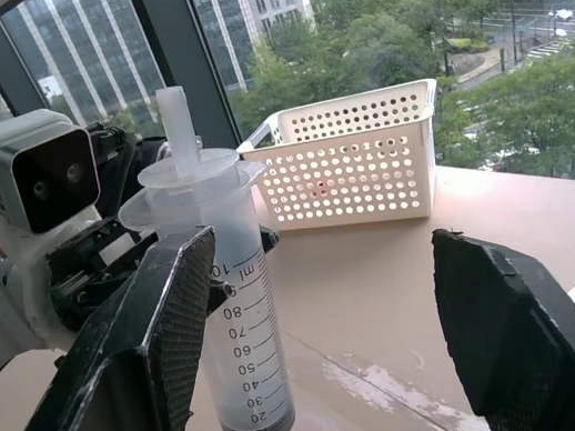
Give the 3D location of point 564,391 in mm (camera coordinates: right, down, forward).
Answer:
(39, 25, 61)

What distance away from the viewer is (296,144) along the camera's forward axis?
558mm

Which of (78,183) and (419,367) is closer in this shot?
(78,183)

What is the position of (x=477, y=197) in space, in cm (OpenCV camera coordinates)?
(22.7, -2.1, 52.9)

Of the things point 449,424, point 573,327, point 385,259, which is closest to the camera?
point 573,327

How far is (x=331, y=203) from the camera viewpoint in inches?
22.85

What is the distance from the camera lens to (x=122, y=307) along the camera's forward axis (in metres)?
0.07

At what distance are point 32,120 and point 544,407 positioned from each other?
0.22m

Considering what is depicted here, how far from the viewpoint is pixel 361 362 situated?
0.38 metres

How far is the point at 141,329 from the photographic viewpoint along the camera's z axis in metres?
0.06

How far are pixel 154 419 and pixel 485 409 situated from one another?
55 mm

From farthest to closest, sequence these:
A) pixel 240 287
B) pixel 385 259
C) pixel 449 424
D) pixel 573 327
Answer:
pixel 385 259, pixel 449 424, pixel 240 287, pixel 573 327

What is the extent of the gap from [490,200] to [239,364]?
409mm

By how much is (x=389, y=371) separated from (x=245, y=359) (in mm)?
188

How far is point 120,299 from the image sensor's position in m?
0.07

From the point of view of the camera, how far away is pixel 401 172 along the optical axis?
52.6 cm

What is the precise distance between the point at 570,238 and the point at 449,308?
1.325ft

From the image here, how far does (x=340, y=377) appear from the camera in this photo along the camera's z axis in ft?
1.21

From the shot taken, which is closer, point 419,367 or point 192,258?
point 192,258

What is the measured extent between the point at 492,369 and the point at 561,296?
0.053 ft

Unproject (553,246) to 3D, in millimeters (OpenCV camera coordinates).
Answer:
(252, 29, 418)

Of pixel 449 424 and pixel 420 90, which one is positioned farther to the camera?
pixel 420 90

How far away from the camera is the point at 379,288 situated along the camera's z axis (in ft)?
1.48
